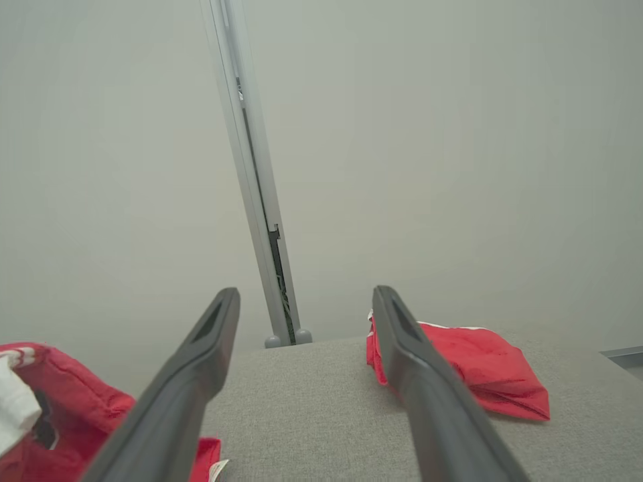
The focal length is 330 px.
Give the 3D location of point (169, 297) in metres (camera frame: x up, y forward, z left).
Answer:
(-0.129, 0.728, 0.349)

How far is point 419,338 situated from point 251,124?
660 mm

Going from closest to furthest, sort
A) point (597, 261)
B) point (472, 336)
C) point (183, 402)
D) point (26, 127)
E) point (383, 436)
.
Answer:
point (183, 402)
point (383, 436)
point (472, 336)
point (26, 127)
point (597, 261)

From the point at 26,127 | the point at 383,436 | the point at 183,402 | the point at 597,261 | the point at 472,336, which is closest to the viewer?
the point at 183,402

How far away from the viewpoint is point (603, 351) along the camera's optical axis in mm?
794

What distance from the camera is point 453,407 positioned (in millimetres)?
64

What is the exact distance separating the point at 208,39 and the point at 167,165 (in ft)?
0.81

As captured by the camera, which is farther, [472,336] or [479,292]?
[479,292]

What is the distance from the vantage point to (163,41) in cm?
62.3

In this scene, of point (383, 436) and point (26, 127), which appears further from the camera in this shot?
point (26, 127)

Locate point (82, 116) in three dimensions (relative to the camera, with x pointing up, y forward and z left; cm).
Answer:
(24.8, 64.2, 47.6)

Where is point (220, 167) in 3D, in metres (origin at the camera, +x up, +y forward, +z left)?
(0.149, 0.677, 0.208)

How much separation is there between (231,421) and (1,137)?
0.76 metres

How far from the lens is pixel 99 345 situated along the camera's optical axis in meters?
0.75

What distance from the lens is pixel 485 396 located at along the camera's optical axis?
29.3cm

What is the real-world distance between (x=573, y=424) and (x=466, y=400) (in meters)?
0.31

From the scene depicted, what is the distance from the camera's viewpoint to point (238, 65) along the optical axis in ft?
2.12

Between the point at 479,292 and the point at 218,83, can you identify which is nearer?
the point at 218,83

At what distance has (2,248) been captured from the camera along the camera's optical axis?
685 millimetres

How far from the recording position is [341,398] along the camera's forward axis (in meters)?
0.33

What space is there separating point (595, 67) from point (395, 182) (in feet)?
1.40

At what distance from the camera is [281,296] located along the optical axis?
2.491 feet

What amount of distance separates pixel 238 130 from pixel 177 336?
1.590ft
